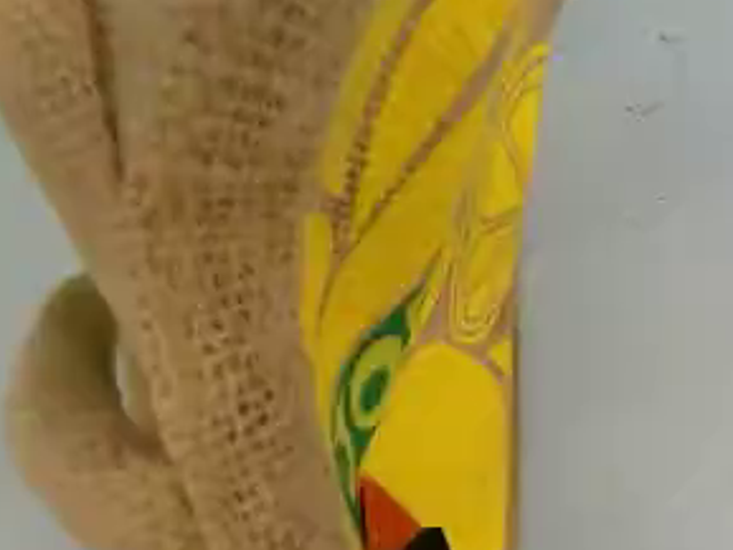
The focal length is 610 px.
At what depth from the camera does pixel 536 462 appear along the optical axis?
1.350 feet

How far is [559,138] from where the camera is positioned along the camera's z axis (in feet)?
1.28

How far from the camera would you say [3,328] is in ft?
1.29

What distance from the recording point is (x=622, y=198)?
39.3cm

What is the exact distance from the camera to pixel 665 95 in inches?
15.24

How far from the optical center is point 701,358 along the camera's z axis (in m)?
0.40

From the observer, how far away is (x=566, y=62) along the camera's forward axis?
1.265 ft

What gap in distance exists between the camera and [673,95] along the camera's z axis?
15.24 inches

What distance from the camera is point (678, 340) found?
403mm
